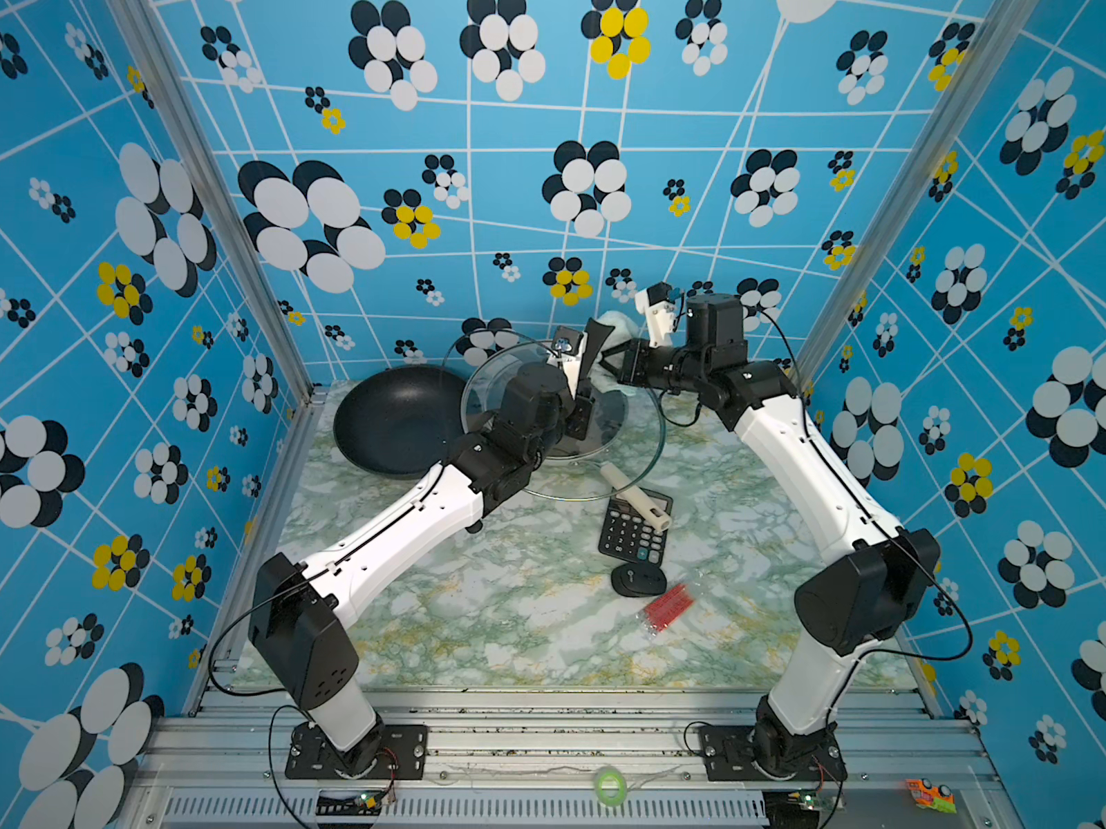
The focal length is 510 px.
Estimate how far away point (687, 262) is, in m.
1.017
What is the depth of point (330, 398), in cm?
122.0
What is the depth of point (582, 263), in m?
1.025
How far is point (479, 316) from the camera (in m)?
1.116
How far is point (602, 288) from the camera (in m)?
1.062
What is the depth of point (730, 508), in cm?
102.2
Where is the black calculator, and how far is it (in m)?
(629, 522), 0.975 m
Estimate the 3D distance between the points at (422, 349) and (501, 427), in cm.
68.3
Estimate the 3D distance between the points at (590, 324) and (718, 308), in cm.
21.0
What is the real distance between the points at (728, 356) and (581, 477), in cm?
50.2
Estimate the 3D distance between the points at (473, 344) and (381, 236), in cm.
30.7
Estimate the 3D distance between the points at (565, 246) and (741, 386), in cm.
55.2
